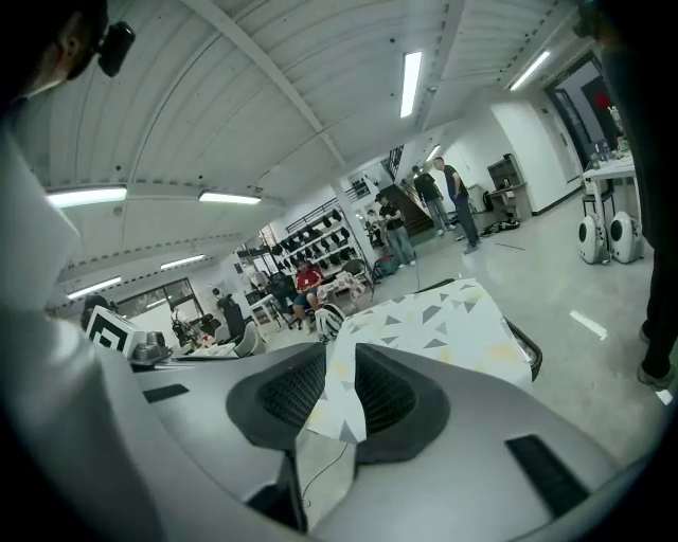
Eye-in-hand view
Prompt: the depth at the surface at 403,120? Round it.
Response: Approximately 253 centimeters.

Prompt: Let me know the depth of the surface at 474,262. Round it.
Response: Approximately 203 centimeters.

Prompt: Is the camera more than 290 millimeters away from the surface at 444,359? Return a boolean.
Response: True

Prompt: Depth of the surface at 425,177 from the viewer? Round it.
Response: Approximately 312 centimeters.

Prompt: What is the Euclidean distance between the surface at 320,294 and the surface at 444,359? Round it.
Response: Approximately 190 centimeters.

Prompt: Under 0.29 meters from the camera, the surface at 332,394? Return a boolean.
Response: False

